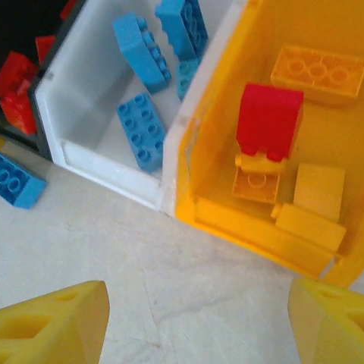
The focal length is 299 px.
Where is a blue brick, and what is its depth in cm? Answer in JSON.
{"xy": [8, 178], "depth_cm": 27.6}
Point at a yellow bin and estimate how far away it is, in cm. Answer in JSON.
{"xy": [226, 216], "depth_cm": 19.8}
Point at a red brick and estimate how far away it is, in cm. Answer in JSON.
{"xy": [271, 117], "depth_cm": 16.2}
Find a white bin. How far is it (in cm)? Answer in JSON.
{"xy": [117, 182], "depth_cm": 23.0}
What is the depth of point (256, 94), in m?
0.162
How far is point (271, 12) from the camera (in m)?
0.206
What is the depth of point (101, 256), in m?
0.258
